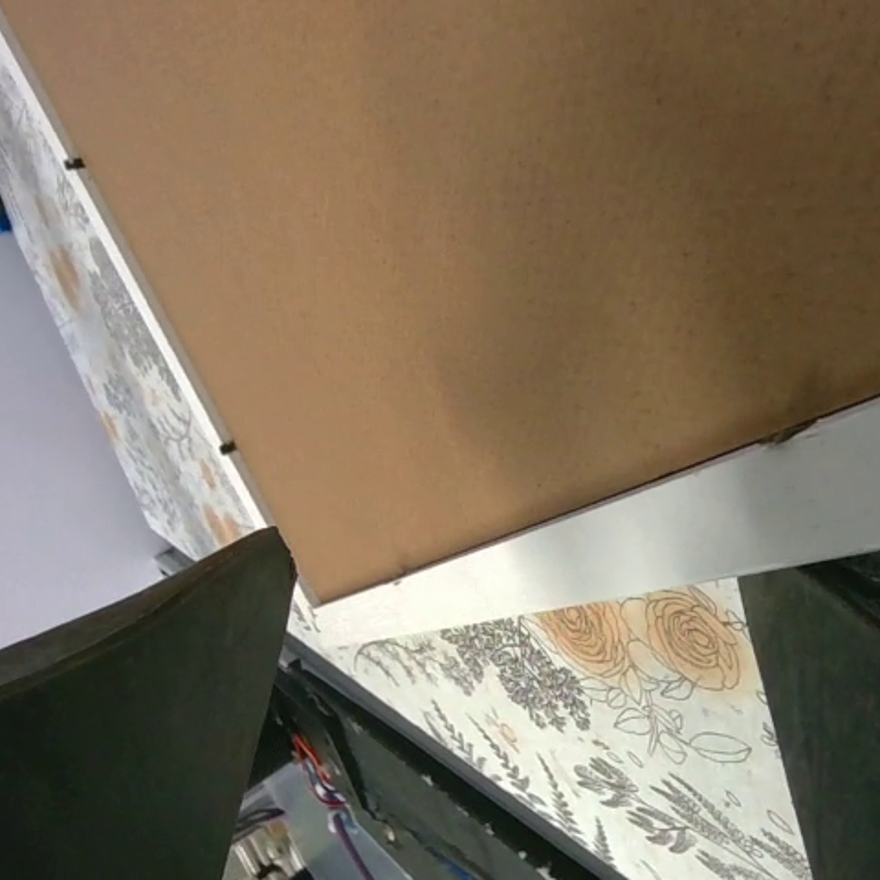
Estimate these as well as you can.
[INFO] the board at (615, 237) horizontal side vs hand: right
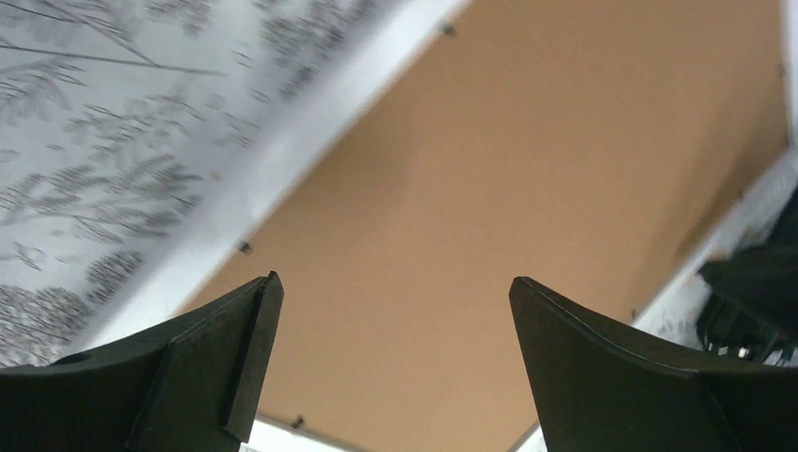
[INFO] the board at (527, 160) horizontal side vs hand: right
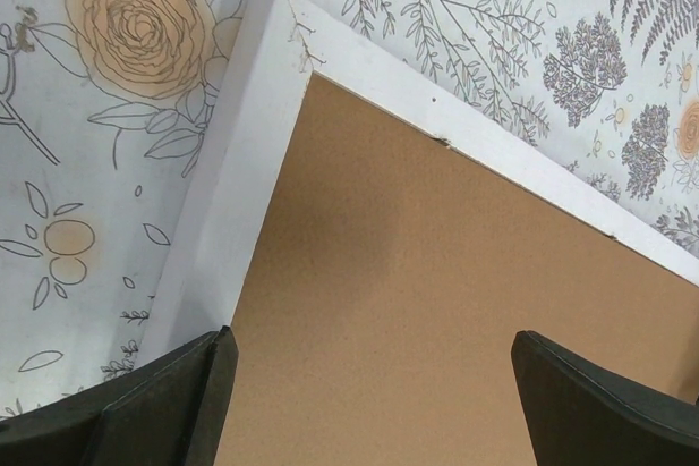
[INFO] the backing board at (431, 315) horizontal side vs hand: right
